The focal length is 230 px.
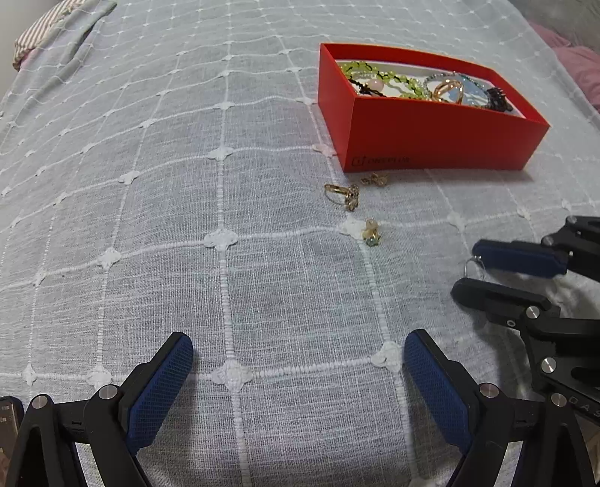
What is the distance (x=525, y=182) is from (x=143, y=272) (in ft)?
0.93

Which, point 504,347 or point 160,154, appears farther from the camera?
point 160,154

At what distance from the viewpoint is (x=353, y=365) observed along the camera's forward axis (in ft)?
0.34

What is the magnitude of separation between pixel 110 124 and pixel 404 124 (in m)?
0.26

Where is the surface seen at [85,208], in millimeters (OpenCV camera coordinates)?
(-147, -29, 141)

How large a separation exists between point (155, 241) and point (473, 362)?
0.17m

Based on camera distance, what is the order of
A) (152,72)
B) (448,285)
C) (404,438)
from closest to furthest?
(404,438) < (448,285) < (152,72)

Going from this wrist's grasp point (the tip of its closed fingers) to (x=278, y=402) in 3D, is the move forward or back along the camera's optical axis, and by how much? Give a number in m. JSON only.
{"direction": "back", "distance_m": 0.035}

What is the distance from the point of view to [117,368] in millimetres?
95

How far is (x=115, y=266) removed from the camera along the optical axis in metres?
0.12

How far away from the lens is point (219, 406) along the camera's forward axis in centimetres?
9.3

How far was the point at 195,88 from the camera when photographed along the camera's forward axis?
0.21 meters

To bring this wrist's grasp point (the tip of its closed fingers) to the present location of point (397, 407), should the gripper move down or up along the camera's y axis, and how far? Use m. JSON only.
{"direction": "down", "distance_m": 0.031}

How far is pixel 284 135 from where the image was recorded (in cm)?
17.4

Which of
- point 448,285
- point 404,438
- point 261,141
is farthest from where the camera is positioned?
point 261,141

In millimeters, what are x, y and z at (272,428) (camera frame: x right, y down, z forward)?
(-11, 70, 90)

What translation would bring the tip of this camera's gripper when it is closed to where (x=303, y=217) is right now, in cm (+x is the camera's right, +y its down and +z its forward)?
(0.2, -5.2, 1.0)

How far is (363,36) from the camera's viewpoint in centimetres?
29.7

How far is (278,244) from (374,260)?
47 millimetres

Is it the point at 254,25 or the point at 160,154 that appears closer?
the point at 160,154

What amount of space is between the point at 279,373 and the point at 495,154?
20.6 cm

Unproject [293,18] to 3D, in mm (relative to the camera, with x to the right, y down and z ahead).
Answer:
(-11, -403, 339)

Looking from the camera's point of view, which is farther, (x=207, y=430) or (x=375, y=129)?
(x=375, y=129)

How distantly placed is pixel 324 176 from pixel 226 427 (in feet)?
0.46

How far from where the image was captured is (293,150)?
16.6 cm

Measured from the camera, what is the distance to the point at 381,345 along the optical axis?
108 millimetres

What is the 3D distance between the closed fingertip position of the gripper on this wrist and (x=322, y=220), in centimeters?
5.3
